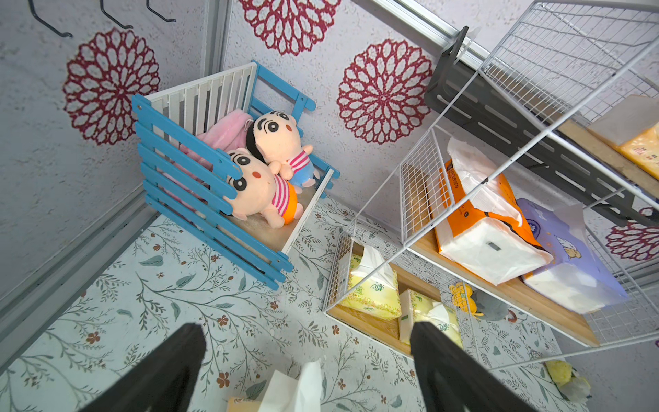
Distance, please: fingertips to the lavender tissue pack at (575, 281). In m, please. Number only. 0.399
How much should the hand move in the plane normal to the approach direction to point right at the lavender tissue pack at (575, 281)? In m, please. right: 0.340 / down: 0.130
